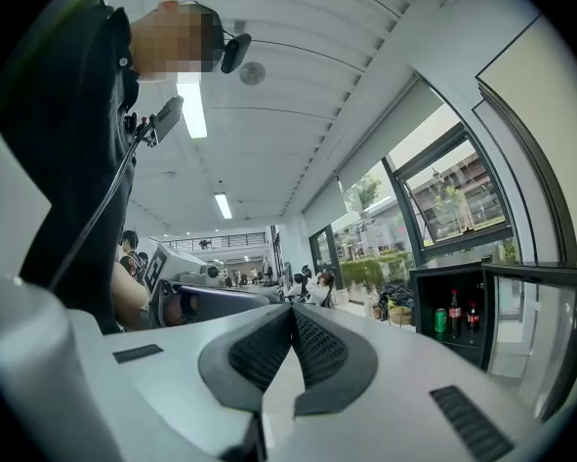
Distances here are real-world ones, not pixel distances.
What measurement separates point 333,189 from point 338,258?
1238 millimetres

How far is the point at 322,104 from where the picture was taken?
1376mm

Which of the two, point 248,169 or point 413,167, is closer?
point 413,167

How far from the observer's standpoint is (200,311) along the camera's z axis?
0.133 metres

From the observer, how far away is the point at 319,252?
329.2 cm

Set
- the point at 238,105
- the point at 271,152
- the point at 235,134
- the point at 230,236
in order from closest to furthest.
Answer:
1. the point at 238,105
2. the point at 235,134
3. the point at 271,152
4. the point at 230,236

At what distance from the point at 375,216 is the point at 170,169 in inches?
122.33

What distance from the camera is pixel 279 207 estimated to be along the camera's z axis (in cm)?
397.8

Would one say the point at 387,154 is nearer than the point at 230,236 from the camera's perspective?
Yes

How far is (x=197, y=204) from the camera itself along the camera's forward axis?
299.9 cm

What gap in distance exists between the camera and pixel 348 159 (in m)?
1.932

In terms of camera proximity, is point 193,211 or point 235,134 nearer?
point 235,134

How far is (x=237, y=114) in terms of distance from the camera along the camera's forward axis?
1376mm

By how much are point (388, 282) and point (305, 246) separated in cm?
215.7

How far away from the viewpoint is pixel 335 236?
2.668 metres

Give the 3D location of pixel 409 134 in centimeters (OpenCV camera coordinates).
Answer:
(114.6, -92.4, 100.5)

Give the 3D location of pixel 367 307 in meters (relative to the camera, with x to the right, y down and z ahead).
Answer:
(0.925, 0.897, 1.489)

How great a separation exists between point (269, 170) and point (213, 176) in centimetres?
100.2

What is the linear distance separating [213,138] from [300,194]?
6.560 feet

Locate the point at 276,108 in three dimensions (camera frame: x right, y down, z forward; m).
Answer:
(-0.139, -1.392, 1.395)

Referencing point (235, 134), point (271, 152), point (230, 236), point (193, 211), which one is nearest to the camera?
point (235, 134)

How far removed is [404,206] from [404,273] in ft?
2.429

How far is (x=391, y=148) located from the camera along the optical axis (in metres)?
1.227
